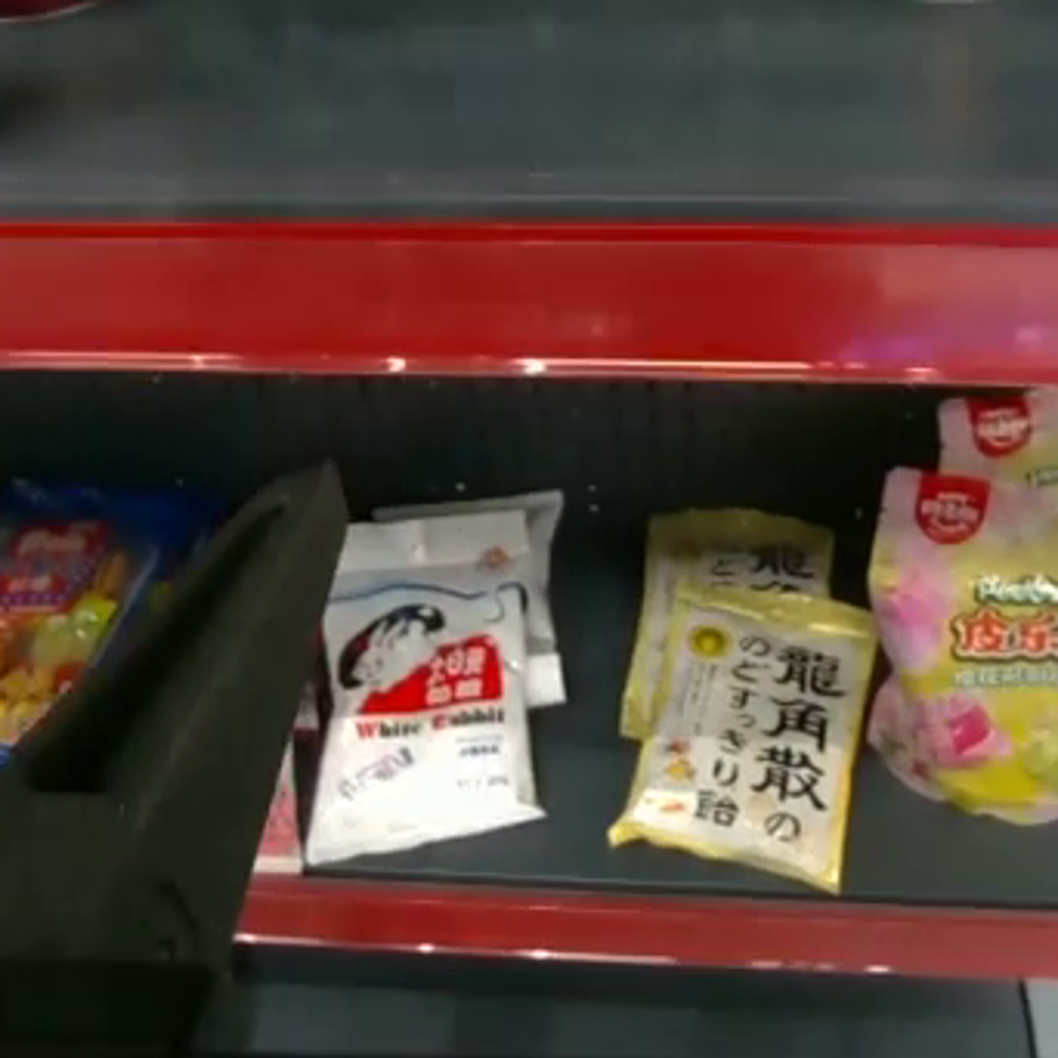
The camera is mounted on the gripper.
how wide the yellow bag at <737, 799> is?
122 mm
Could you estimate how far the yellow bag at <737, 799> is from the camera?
587 mm
